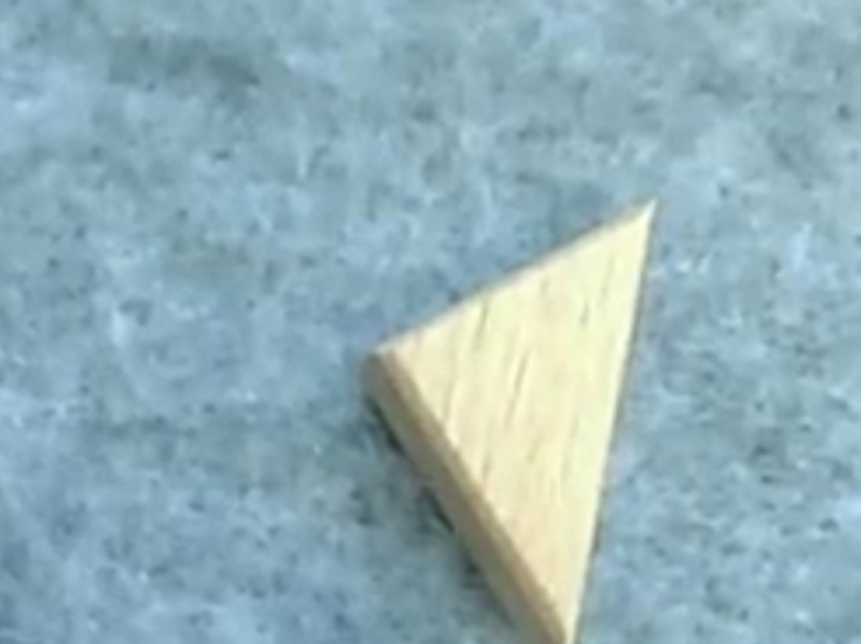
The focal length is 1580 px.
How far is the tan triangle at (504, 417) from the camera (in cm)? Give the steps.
Real size ≈ 2.3 cm
Edges: (371, 393), (612, 437)
Apparent size = √((612 - 371)² + (437 - 393)²) = 245 px
Distance = focal length × real size / apparent size = 1580 × 2.3 / 245 = 14.8 cm
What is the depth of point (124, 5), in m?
0.160
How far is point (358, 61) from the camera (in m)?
0.165
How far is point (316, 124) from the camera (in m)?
0.162
